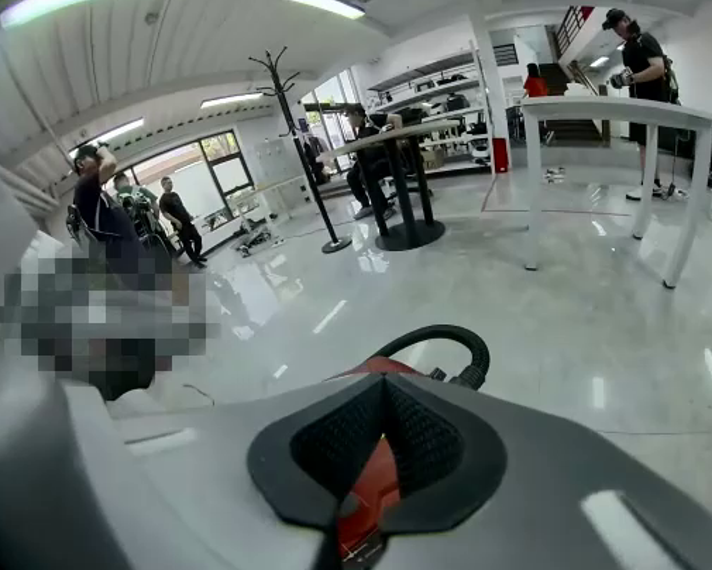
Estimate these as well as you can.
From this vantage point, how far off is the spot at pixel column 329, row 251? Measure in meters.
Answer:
1.82 meters.
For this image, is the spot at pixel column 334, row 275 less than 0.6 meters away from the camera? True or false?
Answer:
False.
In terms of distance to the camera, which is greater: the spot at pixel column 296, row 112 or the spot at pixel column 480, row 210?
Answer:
The spot at pixel column 296, row 112.
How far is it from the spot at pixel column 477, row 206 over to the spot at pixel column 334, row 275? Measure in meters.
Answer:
1.36 meters.
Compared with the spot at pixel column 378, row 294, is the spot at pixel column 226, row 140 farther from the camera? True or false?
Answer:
True.
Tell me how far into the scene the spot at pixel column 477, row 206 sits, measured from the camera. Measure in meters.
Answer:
1.61 meters.
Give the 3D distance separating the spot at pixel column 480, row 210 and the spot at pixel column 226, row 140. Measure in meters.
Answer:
6.02 meters.
